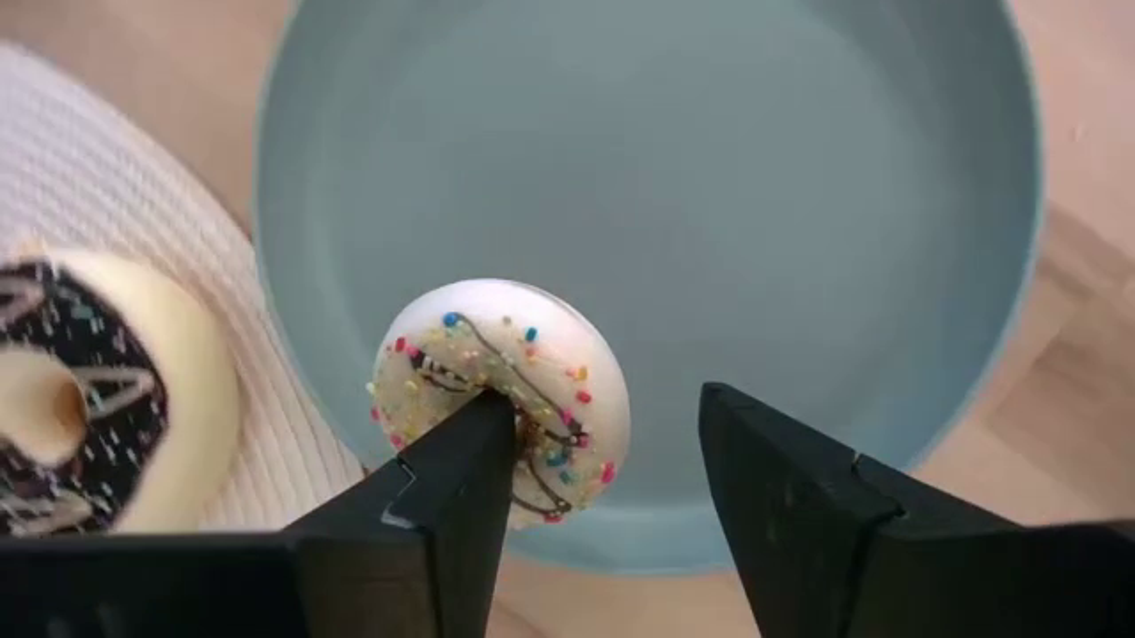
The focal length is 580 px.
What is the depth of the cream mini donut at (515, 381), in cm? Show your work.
True span ≈ 4.7 cm
Edges: (397, 316), (617, 471)
Span in the image = √((617 - 397)² + (471 - 316)²) = 269 px
Depth = focal length × true span / span in the image = 580 × 4.7 / 269 = 10.1 cm
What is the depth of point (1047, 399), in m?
0.144
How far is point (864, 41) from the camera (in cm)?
13.4
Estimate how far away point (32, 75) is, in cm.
16.3
